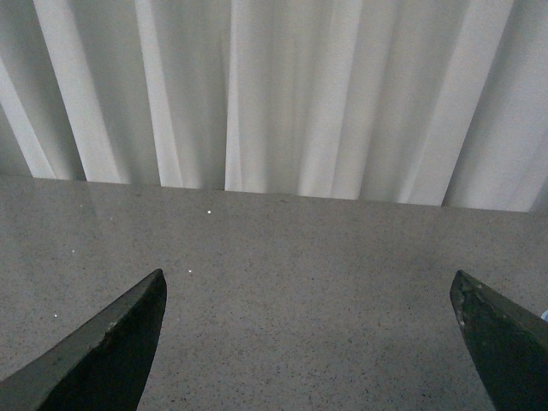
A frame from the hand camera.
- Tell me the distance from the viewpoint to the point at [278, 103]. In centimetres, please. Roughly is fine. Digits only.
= 60
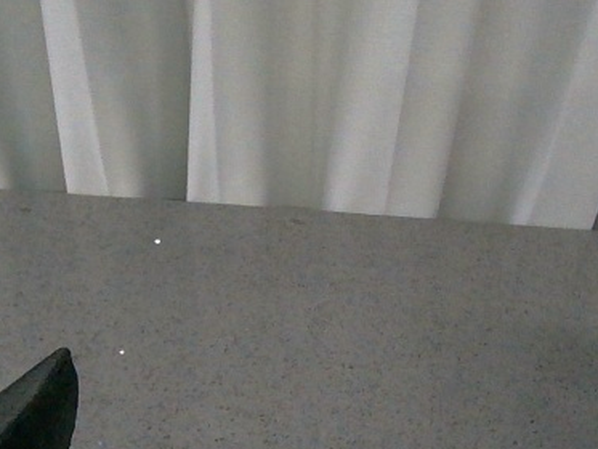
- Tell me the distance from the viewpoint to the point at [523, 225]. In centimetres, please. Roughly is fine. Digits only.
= 69
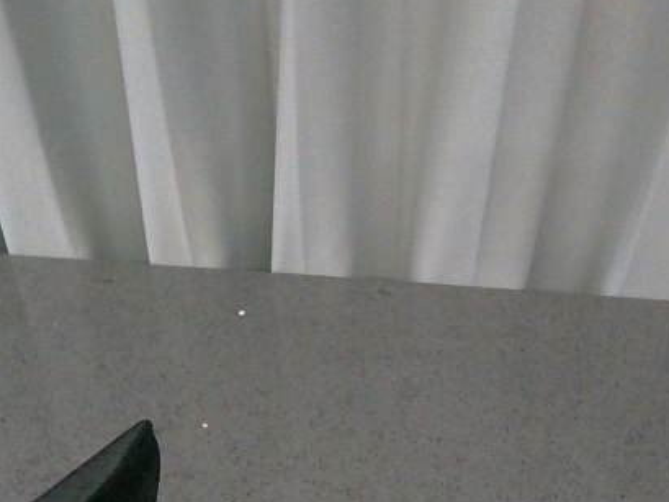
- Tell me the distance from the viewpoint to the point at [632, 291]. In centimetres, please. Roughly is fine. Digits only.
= 66
